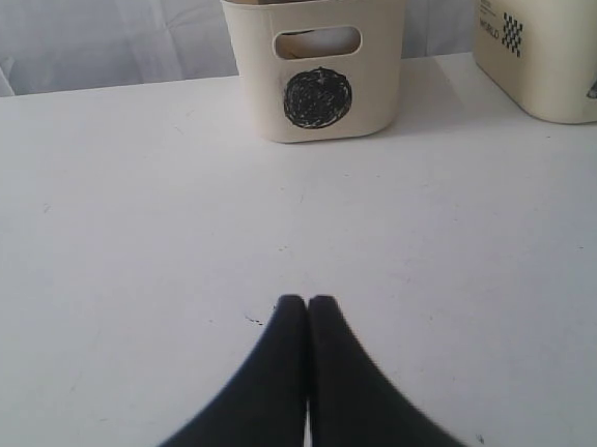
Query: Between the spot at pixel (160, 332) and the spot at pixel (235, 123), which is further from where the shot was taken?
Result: The spot at pixel (235, 123).
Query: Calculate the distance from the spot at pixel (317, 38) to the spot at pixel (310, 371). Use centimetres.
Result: 40.4cm.
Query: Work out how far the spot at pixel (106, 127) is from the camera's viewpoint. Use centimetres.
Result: 60.7cm.
